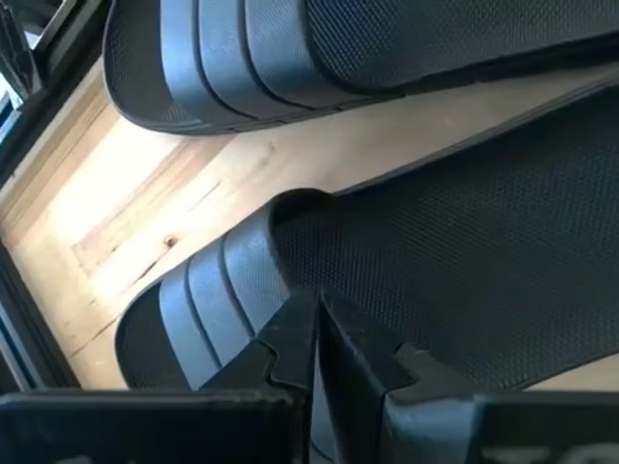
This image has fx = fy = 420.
Depth reading at the black sole seen at <488, 245>? (Unit: inches) Number only.
5.8
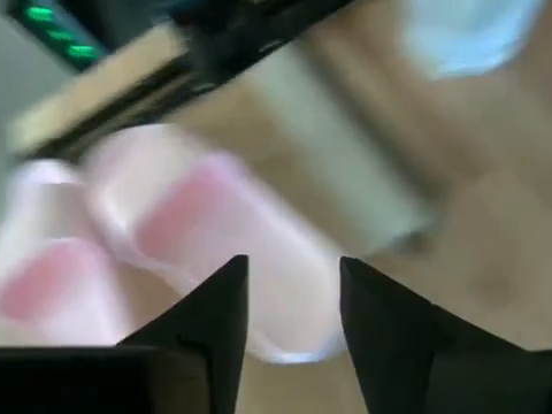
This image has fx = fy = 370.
Depth reading at the surface at <547, 64>? (Unit: inches) Number only.
16.1
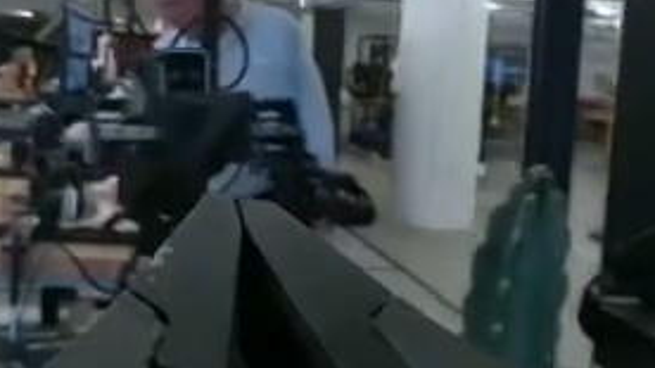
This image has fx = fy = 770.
Depth reading at the surface at <528, 198>? (Unit: inches) Number only.
21.9
